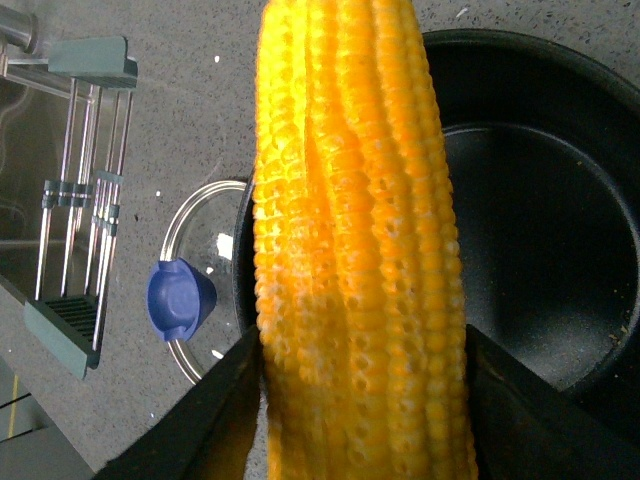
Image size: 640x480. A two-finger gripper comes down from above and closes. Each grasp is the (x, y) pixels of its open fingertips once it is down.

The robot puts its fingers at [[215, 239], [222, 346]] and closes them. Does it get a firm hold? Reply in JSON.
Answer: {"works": true}

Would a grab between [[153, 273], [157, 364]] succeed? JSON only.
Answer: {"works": false, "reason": "misses"}

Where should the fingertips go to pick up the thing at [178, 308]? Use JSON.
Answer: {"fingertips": [[200, 242], [213, 347]]}

